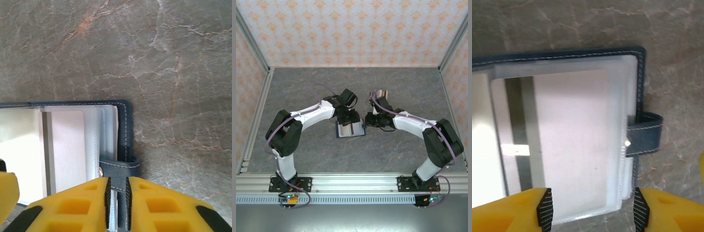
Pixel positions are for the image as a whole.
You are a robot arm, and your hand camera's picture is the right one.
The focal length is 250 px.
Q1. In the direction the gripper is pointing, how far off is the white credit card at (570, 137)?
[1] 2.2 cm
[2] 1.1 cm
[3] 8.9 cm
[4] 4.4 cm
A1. [4]

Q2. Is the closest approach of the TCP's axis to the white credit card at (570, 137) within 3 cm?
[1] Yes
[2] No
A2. [1]

